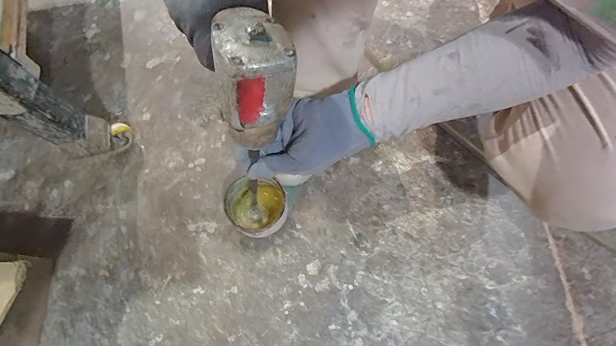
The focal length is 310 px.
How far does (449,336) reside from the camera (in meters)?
0.412

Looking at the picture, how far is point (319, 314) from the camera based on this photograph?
41.8 centimetres

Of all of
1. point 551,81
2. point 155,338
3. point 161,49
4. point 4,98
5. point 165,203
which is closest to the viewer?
point 551,81

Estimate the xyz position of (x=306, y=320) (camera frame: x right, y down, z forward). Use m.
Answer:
(-0.003, 0.197, 0.415)

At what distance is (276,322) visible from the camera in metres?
0.412

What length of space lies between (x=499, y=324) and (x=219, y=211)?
0.415m

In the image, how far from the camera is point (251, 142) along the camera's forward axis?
0.273m

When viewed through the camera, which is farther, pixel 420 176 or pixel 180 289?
pixel 420 176

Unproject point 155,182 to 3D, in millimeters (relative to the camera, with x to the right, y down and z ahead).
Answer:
(-230, 14, 469)

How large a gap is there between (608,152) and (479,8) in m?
0.471

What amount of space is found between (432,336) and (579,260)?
0.818 ft

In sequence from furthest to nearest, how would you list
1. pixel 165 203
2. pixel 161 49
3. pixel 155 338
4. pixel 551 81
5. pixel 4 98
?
1. pixel 161 49
2. pixel 165 203
3. pixel 155 338
4. pixel 4 98
5. pixel 551 81

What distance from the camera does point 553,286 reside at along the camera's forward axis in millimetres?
435

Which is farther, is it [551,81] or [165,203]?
[165,203]

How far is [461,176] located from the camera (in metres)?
0.489

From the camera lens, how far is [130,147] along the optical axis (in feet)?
1.593

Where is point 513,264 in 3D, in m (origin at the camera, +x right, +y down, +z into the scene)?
(0.293, 0.131, 0.442)

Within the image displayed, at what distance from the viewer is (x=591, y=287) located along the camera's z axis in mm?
438

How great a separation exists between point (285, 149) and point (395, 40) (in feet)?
1.225

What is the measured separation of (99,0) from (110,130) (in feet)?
1.100

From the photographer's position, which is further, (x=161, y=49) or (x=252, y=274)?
(x=161, y=49)

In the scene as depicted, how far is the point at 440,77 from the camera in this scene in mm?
274

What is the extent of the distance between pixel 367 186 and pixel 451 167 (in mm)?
138
